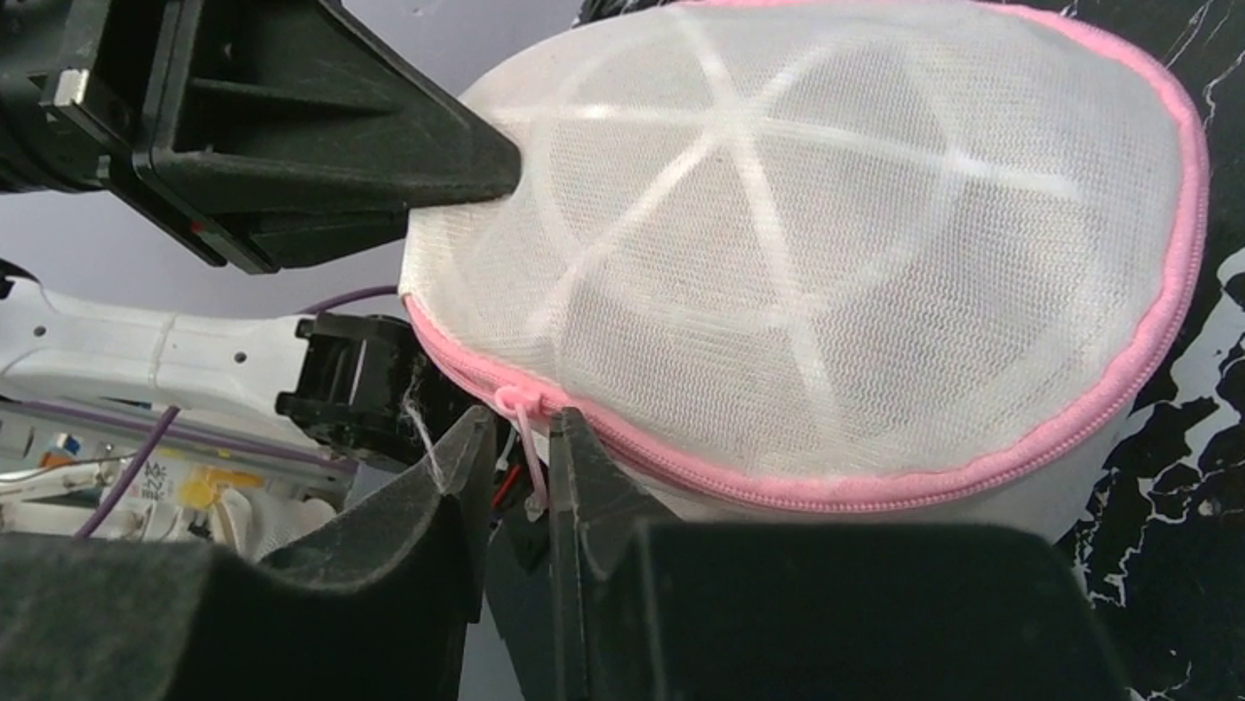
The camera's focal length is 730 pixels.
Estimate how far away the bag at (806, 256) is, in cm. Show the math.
Actual span ≈ 15.4 cm
Edges: (408, 232), (1193, 280)
Span in pixels = √((1193 - 408)² + (280 - 232)²) = 786 px
Distance = focal length × actual span / span in pixels = 730 × 15.4 / 786 = 14.3 cm
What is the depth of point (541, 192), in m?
0.165
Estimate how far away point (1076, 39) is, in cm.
14.5
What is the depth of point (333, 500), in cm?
80.0
